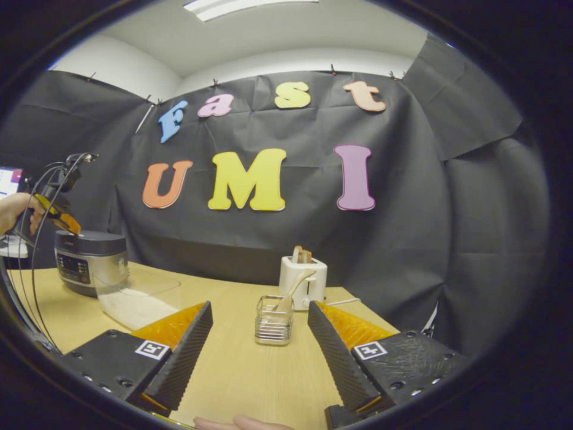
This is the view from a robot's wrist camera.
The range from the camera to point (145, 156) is 978 millimetres.
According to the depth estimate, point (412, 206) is 727 millimetres from the camera.
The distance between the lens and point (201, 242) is 818 millimetres.
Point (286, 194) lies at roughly 814 millimetres from the camera.
